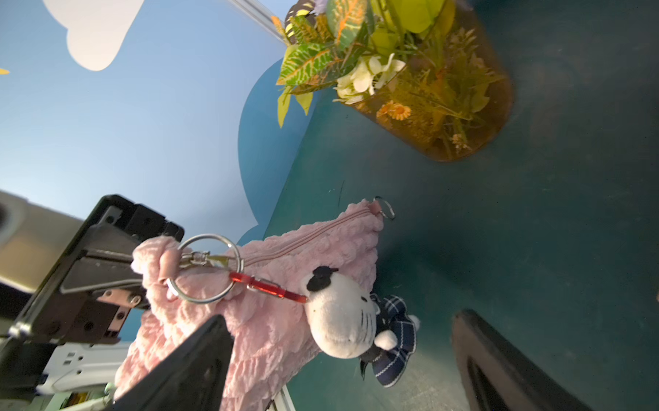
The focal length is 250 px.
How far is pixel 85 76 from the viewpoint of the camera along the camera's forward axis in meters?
0.58

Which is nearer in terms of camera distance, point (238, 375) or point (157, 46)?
point (238, 375)

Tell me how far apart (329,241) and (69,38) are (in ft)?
2.53

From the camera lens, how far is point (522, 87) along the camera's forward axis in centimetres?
28.6

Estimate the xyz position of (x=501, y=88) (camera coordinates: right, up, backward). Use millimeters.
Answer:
(203, 129, -276)

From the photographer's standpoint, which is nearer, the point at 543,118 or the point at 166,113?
the point at 543,118

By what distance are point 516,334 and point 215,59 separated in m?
0.84

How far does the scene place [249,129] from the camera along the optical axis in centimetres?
76.3

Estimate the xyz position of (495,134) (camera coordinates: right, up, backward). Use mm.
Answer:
(207, 83, -296)

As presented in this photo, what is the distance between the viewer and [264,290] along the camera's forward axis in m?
0.18

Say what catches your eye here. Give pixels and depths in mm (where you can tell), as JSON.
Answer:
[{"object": "decoration", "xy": [343, 321], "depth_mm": 170}, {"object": "metal ring", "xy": [208, 268]}]

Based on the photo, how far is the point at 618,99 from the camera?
21.2 cm

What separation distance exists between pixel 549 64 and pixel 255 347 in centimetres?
40.6

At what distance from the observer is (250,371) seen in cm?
18.8

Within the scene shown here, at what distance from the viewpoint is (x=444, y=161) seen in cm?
34.4

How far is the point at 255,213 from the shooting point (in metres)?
0.82

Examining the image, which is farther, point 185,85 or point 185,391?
point 185,85

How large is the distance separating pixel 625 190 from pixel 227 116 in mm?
803
